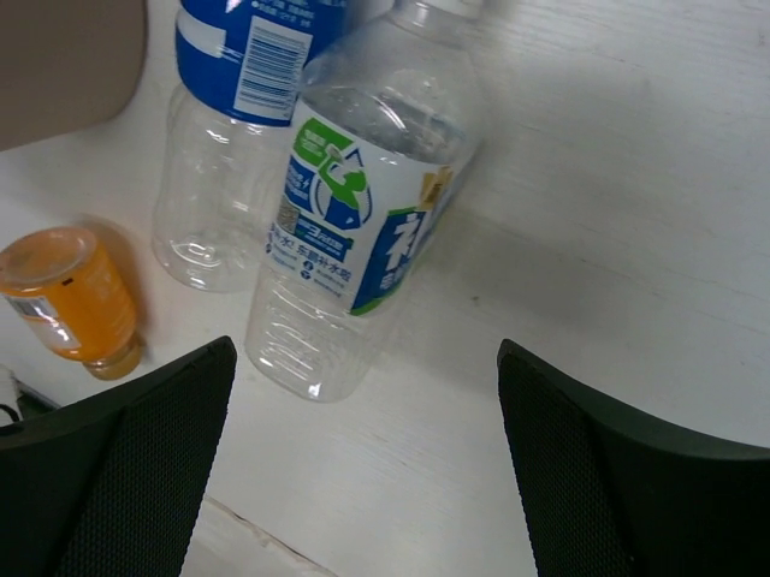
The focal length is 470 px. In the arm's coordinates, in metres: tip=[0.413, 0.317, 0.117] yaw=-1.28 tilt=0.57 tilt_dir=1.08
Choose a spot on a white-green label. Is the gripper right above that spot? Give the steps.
White-green label: pixel (362, 207)
Where the gripper would land: (458, 241)
Gap right in the image ≈ -0.019 m
Gap up in the image ≈ 0.033 m
Image right, in the arm's axes = (cos(yaw), sin(yaw)) = (cos(-1.28), sin(-1.28)) = (0.287, -0.958)
Image up, in the arm's axes = (-sin(yaw), cos(yaw)) = (0.958, 0.287)
Move = gap right · image right + gap up · image up = -0.019 · (0.287, -0.958) + 0.033 · (0.958, 0.287) = (0.026, 0.028) m
New position = tip + move = (0.413, 0.317) + (0.026, 0.028) = (0.439, 0.345) m
Length of the move = √(0.026² + 0.028²) = 0.038 m
Lined up (within 0.02 m)? 0.038 ≥ 0.02, so no
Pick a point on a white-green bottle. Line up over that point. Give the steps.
White-green bottle: pixel (389, 123)
Where the gripper would land: (458, 241)
Gap right in the image ≈ -0.011 m
Gap up in the image ≈ 0.062 m
Image right, in the arm's axes = (cos(yaw), sin(yaw)) = (cos(-1.28), sin(-1.28)) = (0.287, -0.958)
Image up, in the arm's axes = (-sin(yaw), cos(yaw)) = (0.958, 0.287)
Move = gap right · image right + gap up · image up = -0.011 · (0.287, -0.958) + 0.062 · (0.958, 0.287) = (0.056, 0.028) m
New position = tip + move = (0.413, 0.317) + (0.056, 0.028) = (0.469, 0.345) m
Length of the move = √(0.056² + 0.028²) = 0.063 m
Lined up before moving (within 0.02 m)? 0.063 ≥ 0.02, so no
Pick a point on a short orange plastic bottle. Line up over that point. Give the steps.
Short orange plastic bottle: pixel (60, 279)
Where the gripper would land: (458, 241)
Gap right in the image ≈ -0.231 m
Gap up in the image ≈ -0.045 m
Image right, in the arm's axes = (cos(yaw), sin(yaw)) = (cos(-1.28), sin(-1.28)) = (0.287, -0.958)
Image up, in the arm's axes = (-sin(yaw), cos(yaw)) = (0.958, 0.287)
Move = gap right · image right + gap up · image up = -0.231 · (0.287, -0.958) + (-0.045) · (0.958, 0.287) = (-0.109, 0.208) m
New position = tip + move = (0.413, 0.317) + (-0.109, 0.208) = (0.304, 0.525) m
Length of the move = √((-0.109)² + 0.208²) = 0.235 m
Lined up before moving (within 0.02 m)? 0.235 ≥ 0.02, so no
